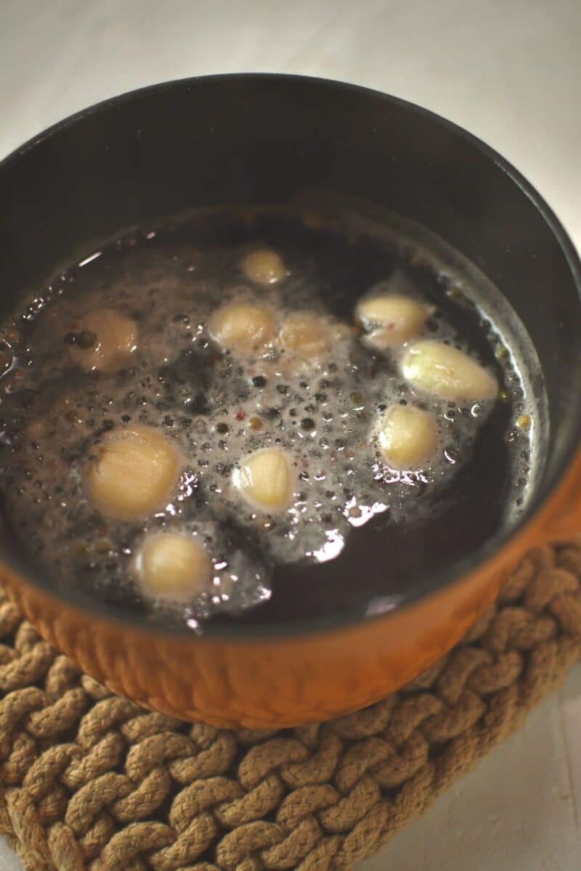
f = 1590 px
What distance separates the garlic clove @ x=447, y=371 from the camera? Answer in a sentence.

It's about 0.45 m away.

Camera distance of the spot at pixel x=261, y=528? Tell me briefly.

Around 0.43 m.

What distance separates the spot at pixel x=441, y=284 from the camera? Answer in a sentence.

I'd estimate 0.48 m.

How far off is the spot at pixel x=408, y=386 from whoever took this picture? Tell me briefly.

0.46 m, roughly.

